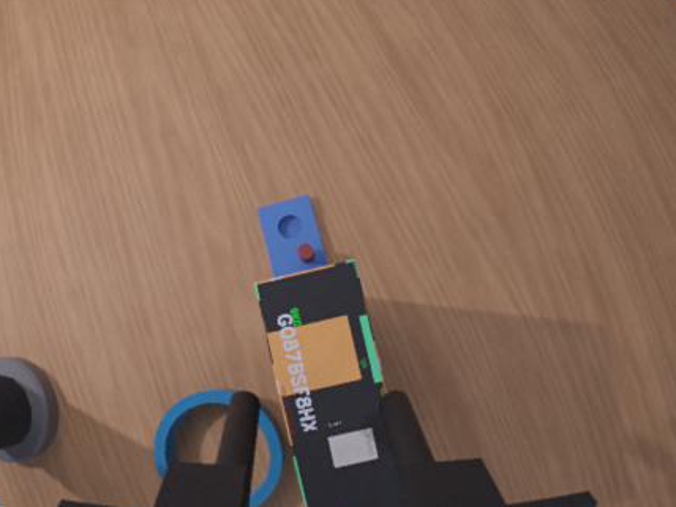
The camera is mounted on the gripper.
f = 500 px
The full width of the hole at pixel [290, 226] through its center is 0.7 inches.
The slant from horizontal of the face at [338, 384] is 0°.
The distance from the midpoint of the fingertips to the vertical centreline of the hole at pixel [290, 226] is 4.3 inches.
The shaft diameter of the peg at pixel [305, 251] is 0.4 inches.
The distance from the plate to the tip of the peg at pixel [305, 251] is 0.8 inches.
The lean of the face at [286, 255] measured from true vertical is 90°.
